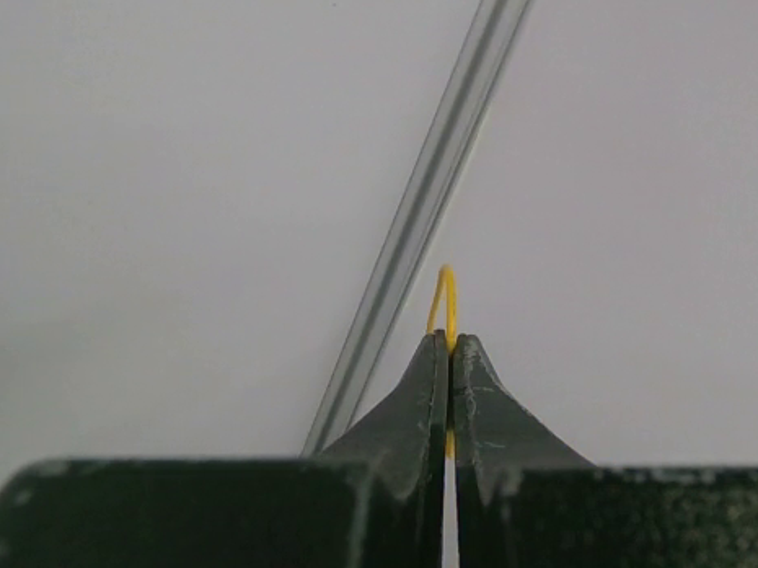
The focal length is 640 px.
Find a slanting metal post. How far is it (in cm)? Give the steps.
Location: (470, 126)
Edge pixels: (417, 156), (460, 173)
Apparent size = sqrt((460 - 417)**2 + (173 - 156)**2) = 46 px
Actual size ~ 3.8 cm
Depth = focal length * actual size / apparent size = 640 * 3.8 / 46 = 52.9 cm
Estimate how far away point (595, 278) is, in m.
0.530
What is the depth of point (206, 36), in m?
0.428
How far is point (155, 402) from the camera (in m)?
0.539
